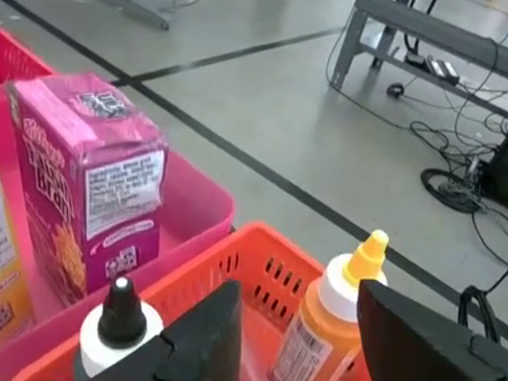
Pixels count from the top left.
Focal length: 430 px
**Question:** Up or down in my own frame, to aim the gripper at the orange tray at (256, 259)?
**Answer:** down

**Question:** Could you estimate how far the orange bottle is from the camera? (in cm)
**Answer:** 19.0 cm

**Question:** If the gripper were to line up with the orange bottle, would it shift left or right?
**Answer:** right

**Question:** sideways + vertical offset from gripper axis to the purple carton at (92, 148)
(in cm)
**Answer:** left 7.3 cm, then up 2.5 cm

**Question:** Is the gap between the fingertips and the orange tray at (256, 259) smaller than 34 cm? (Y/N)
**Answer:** Y

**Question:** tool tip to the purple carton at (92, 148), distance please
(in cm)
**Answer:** 10.3 cm

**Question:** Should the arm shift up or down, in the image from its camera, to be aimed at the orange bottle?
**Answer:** down

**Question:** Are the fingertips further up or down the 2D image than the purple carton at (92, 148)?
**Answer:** down

